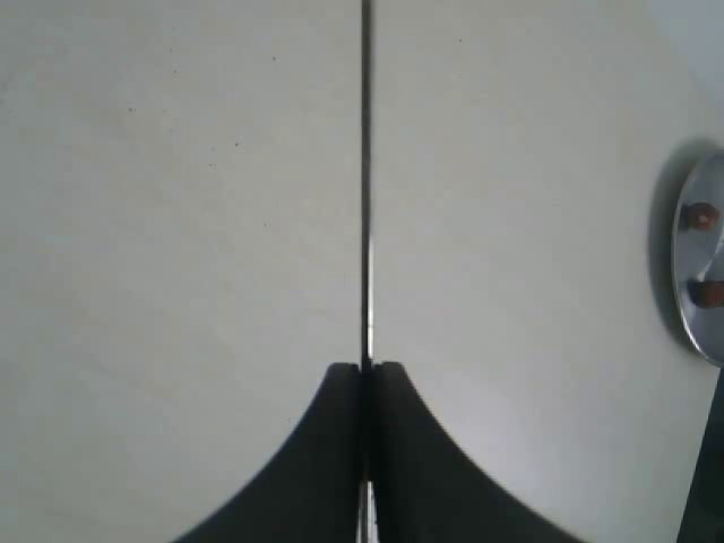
How much extra depth does the surface at (522, 295) have over the surface at (146, 127) (centimeters)? Round it.
=> The gap is 13 cm.
distance from the surface at (146, 127) to the surface at (588, 248) (centimeters)? Round it.
=> 33 cm or so.
Can you tell if the surface at (563, 120) is more than 100 cm away from the camera?
=> no
What's the range from the camera to the surface at (84, 460) (centimeters)? Round it.
=> I'd say 24 cm.
How far do you reckon the surface at (84, 460) is from the surface at (563, 120) (centimeters)? Round it.
=> They're about 37 cm apart.
How far apart, point to point, are the surface at (471, 136) and the surface at (535, 46) (centimeters)? Round it.
=> About 9 cm, straight-line.
How much distance separates the camera from the surface at (588, 248) (centimeters)? Round it.
=> 43 cm, roughly.
Give me the range from the camera to the surface at (471, 136). Give it in centimeters. Round it.
=> The surface at (471, 136) sits about 36 cm away.
